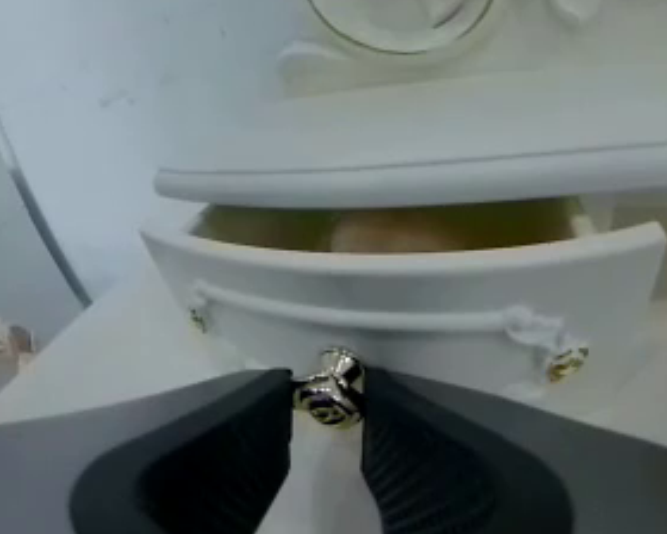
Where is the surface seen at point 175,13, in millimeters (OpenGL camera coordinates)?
(-160, 247, -286)

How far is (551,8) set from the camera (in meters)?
0.160

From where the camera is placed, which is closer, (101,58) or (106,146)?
(101,58)

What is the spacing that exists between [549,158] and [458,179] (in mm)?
27

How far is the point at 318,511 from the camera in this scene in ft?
0.399

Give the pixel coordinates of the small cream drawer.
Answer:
(415, 282)

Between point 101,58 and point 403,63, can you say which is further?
point 101,58

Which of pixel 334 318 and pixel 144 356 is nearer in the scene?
pixel 334 318

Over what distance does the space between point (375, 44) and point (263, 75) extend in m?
0.138

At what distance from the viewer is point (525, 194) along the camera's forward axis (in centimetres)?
9.4

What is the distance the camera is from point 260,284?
117mm

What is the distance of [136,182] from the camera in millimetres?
450

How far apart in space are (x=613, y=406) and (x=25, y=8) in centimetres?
72.3

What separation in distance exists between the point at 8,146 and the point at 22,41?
10.29 inches

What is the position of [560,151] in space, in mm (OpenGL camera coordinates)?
(66, 31, -90)

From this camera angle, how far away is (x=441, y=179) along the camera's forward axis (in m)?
0.099

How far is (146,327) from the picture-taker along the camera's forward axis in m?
0.220

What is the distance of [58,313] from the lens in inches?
26.80
